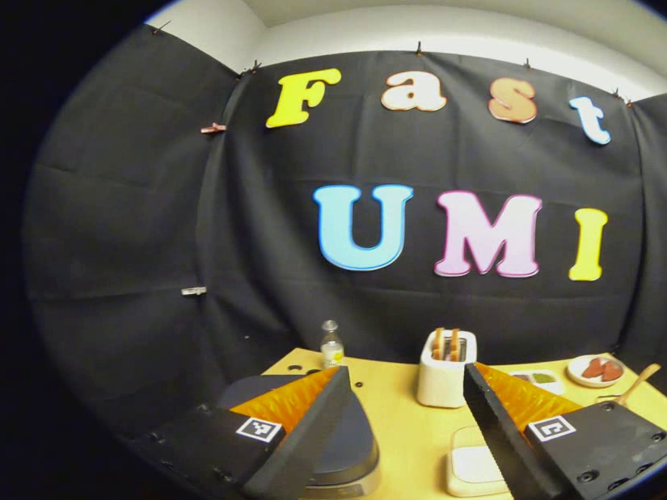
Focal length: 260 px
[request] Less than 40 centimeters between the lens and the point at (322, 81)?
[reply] no
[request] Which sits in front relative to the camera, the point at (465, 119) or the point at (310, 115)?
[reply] the point at (465, 119)
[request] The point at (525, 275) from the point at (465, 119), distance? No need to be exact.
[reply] 61 centimeters
